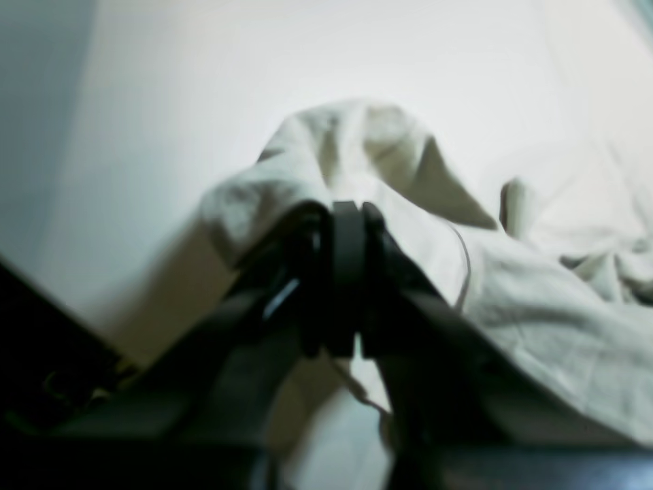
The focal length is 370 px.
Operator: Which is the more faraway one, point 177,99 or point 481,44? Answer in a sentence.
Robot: Between point 177,99 and point 481,44, the greater distance from the camera belongs to point 481,44.
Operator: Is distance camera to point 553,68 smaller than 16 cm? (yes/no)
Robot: No
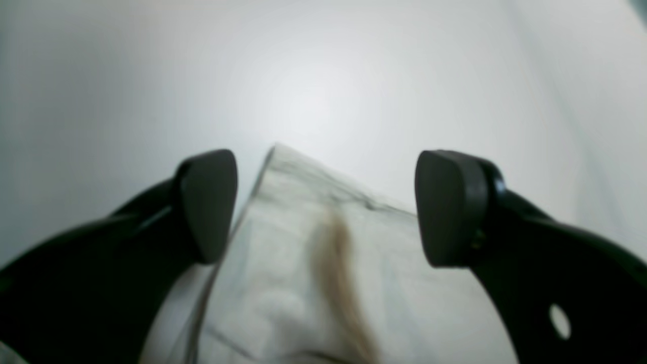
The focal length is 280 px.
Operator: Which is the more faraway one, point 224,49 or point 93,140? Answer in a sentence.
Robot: Between point 224,49 and point 93,140, the greater distance from the camera belongs to point 224,49.
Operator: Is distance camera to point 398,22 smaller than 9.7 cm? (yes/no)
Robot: No
